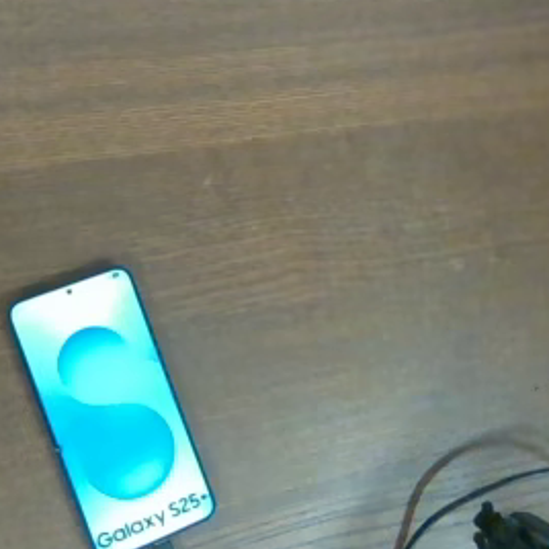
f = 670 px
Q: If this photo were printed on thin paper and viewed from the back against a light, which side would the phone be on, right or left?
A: right
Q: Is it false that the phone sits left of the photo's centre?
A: no
